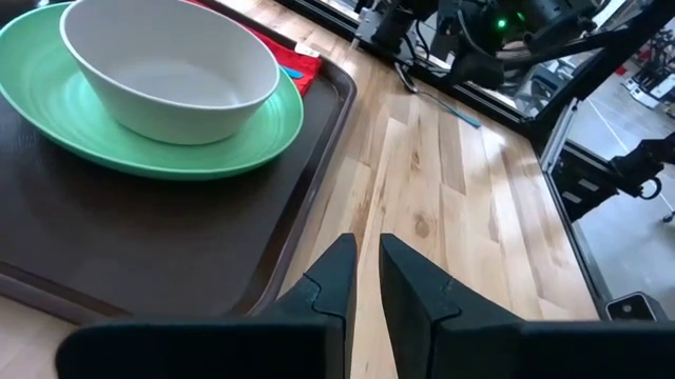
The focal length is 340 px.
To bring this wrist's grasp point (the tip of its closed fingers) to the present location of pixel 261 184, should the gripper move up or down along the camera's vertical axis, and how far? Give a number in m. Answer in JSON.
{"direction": "up", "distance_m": 0.027}

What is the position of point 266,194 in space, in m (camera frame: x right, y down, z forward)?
(-0.068, 0.001, 0.317)

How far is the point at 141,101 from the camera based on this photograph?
0.25m

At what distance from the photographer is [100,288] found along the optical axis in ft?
0.69

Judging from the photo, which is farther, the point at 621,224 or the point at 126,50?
the point at 621,224

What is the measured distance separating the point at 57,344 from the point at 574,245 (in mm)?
597

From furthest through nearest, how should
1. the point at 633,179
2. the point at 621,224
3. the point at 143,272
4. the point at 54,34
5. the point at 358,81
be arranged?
1. the point at 621,224
2. the point at 633,179
3. the point at 358,81
4. the point at 54,34
5. the point at 143,272

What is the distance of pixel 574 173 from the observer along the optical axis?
29.00 inches

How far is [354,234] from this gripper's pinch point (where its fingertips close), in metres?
0.23

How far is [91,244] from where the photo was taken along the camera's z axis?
0.743 feet

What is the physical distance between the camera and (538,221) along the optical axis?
1.665 ft

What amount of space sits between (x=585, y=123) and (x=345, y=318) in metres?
4.19

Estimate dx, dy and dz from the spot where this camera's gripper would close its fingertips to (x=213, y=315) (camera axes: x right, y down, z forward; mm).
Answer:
(-96, 64, 120)

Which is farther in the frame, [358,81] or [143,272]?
[358,81]

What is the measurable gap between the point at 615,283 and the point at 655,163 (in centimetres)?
195.0

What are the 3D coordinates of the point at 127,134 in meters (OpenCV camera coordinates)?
(-0.180, -0.050, 0.286)

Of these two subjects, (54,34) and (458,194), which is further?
(458,194)

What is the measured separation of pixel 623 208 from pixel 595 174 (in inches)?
119.21

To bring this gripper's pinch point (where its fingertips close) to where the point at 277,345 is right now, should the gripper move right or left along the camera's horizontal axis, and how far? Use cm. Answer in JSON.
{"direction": "left", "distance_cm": 1.6}

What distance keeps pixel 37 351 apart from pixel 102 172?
132mm

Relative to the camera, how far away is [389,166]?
1.443 ft

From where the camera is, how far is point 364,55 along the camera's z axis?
0.65m

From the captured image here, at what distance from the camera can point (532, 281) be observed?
1.321ft

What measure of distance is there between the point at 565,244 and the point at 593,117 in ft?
13.20

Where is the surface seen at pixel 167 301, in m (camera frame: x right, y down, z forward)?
(-0.114, 0.072, 0.223)

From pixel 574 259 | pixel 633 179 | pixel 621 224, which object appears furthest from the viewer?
pixel 621 224

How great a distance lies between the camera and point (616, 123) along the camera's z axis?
380.6 centimetres
